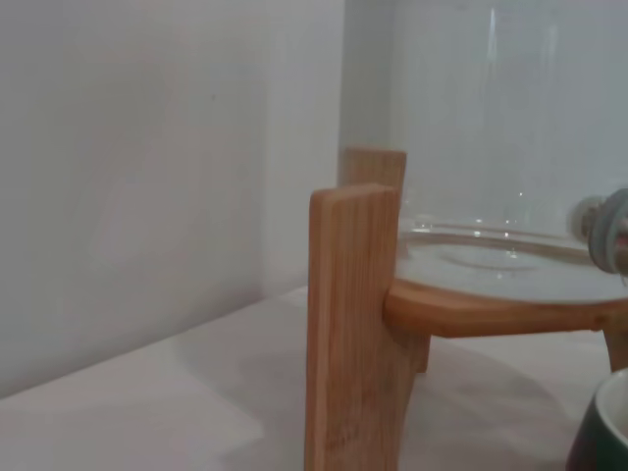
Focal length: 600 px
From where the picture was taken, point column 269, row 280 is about 0.514 meters away.
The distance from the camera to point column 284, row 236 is 0.516 meters.
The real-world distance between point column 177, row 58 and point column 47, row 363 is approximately 0.212 meters.
